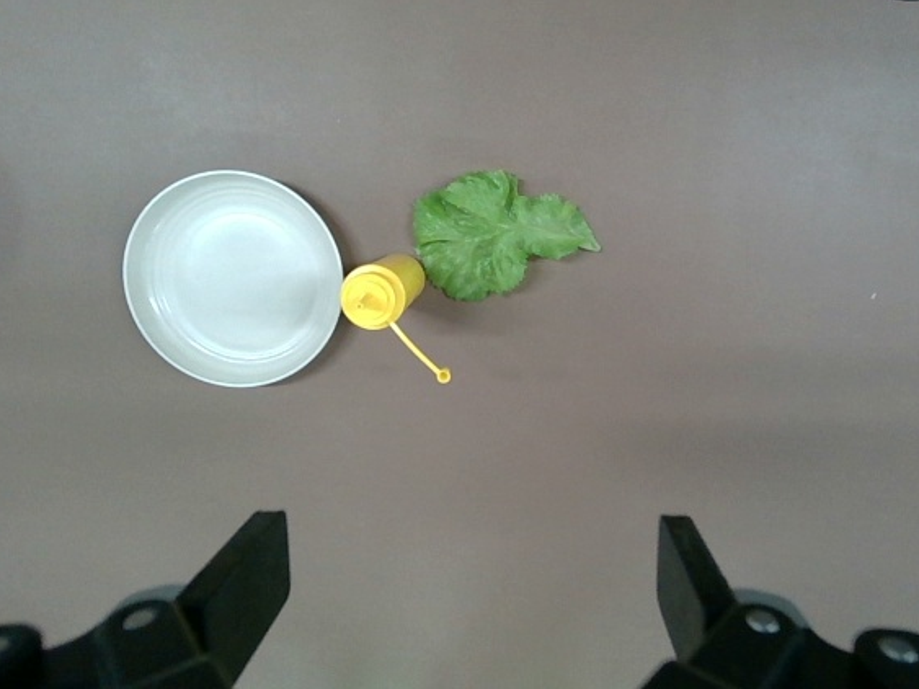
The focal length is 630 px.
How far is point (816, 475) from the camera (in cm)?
64.0
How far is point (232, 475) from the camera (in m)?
0.625
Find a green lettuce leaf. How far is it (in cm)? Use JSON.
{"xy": [488, 232], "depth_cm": 58.2}
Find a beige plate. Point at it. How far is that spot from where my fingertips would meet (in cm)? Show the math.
Where the fingertips would meet: pixel (479, 529), depth ~ 16.4 cm
Beige plate: pixel (232, 278), depth ~ 59.1 cm
Ahead = object depth - fingertip depth = 59.1 - 16.4 = 42.7 cm
Right of the fingertips ~ -26.1 cm
Down from the fingertips ~ -8.0 cm
Total distance = sqrt(ahead**2 + right**2 + down**2) = sqrt(42.7**2 + (-26.1)**2 + (-8.0)**2) = 50.7 cm
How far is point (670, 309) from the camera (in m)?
0.610
